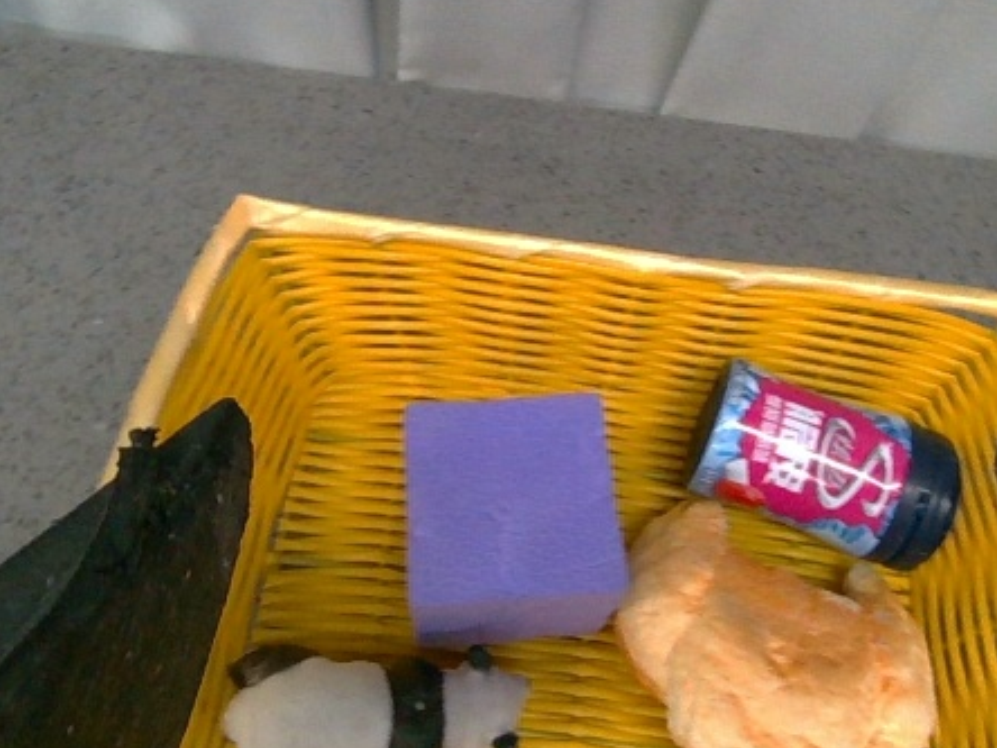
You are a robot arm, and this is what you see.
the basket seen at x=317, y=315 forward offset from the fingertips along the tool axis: 187 millimetres
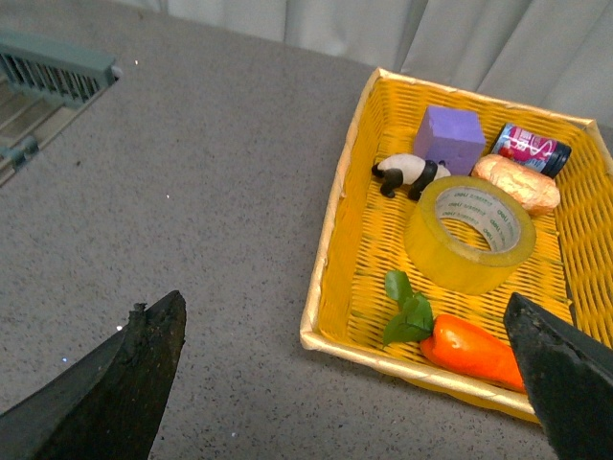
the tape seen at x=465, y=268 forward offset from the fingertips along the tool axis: 197 millimetres
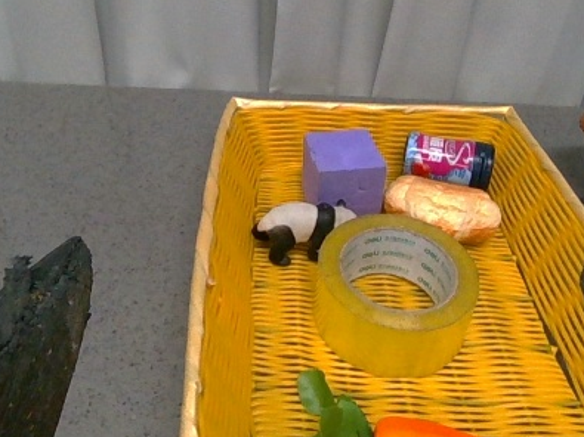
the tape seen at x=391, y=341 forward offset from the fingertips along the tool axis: 182 millimetres
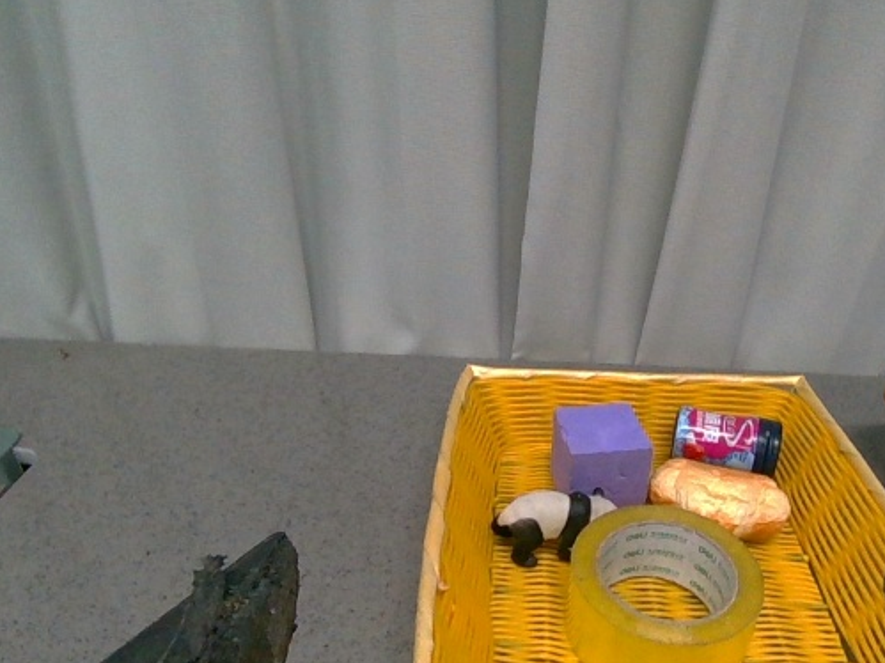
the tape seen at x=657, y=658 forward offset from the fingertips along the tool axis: 183 millimetres
